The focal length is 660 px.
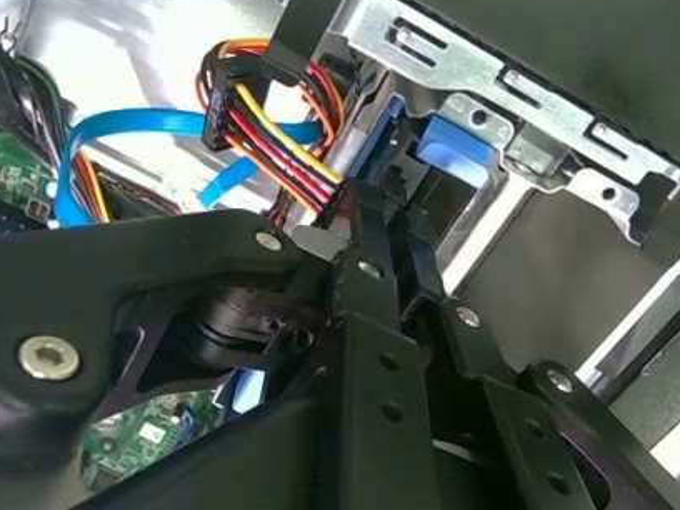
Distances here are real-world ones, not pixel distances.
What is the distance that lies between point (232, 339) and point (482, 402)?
0.043 meters

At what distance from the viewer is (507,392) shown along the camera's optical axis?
10.4 centimetres

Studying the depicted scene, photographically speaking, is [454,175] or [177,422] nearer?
[454,175]

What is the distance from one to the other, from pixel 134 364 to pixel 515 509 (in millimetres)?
57

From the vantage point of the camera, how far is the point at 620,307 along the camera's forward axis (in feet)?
0.553

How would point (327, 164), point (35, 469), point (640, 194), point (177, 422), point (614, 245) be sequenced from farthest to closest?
point (177, 422) > point (614, 245) > point (327, 164) > point (640, 194) > point (35, 469)

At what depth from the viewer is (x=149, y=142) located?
32.4 centimetres

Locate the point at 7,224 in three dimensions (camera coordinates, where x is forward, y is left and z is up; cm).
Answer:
(31.8, 16.1, 1.5)

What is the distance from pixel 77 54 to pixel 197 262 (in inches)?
9.87

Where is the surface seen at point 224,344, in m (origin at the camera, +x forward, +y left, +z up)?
(0.112, 0.020, -0.015)

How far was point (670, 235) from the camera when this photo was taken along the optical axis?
0.483 ft

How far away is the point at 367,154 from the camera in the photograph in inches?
6.53

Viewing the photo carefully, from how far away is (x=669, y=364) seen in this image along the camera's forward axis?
0.512ft

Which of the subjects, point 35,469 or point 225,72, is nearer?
point 35,469

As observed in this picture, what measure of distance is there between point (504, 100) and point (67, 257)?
92mm

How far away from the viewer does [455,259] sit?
0.170 metres

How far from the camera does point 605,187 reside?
0.506 feet

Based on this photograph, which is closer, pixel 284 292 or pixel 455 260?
pixel 284 292

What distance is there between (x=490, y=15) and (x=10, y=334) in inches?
3.94

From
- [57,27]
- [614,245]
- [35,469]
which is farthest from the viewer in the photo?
[57,27]

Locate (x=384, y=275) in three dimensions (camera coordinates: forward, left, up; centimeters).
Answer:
(12.3, -0.8, -0.4)

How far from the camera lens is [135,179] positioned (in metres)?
0.332

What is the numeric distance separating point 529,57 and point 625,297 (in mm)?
74
